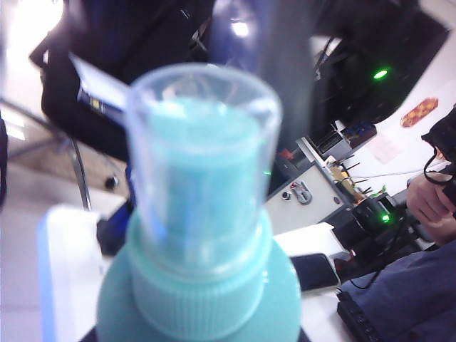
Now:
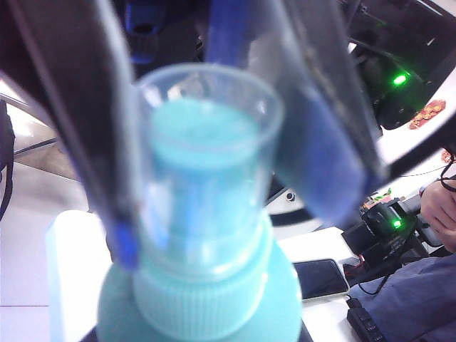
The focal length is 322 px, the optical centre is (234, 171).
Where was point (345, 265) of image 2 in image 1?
[336, 260]
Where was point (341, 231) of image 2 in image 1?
[332, 227]
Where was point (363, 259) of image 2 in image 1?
[354, 254]
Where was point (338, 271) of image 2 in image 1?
[329, 265]
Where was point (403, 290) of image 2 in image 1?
[392, 284]
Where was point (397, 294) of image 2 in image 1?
[387, 288]
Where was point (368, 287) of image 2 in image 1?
[360, 282]
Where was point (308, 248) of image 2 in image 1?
[300, 244]
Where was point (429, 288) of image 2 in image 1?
[417, 282]
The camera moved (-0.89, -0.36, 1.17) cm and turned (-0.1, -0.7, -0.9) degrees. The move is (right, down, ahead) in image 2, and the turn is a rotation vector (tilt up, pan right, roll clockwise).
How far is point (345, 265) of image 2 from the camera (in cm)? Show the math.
Match in image 1: (336, 260)
Lens distortion: small
Corrected for the turn = (336, 260) rotated by (0.1, 0.7, 0.9) degrees = (339, 261)
Disparity in x = 339 - 345 = -6 px, too small to triangulate
Depth ≈ 63.5 cm
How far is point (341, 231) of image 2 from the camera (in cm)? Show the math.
Match in image 1: (332, 227)
Lens distortion: small
Corrected for the turn = (332, 227) rotated by (0.1, 0.7, 0.9) degrees = (335, 228)
Disparity in x = 335 - 341 = -6 px, too small to triangulate
Depth ≈ 67.1 cm
